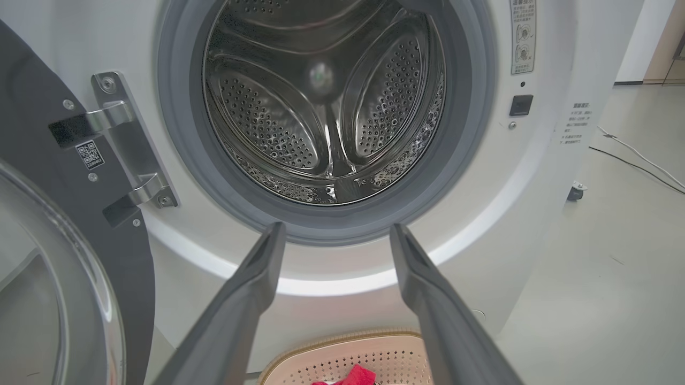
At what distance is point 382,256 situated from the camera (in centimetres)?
31.6

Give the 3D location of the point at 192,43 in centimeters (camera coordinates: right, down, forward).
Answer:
(-12.0, -13.0, 20.4)

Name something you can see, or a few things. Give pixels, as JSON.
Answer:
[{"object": "washing machine door", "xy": [32, 107]}]

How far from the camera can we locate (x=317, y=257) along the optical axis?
311 mm

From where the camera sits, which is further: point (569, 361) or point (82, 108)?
point (569, 361)

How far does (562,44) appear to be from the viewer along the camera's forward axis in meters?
0.222

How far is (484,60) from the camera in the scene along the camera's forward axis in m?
0.232

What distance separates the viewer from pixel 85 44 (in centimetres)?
18.8

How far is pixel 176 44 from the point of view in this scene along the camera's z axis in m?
0.201

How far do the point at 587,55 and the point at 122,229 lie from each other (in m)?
0.431

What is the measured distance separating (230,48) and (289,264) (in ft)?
1.263

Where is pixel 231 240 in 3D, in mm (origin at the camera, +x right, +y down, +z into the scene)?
(-130, 42, 306)

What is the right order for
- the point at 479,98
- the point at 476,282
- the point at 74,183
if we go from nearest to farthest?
the point at 74,183, the point at 479,98, the point at 476,282

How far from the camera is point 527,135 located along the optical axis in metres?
0.264

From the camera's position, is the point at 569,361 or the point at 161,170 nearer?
the point at 161,170

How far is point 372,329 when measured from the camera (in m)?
0.400

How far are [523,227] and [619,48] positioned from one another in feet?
0.628

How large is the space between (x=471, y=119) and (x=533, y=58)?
0.241ft
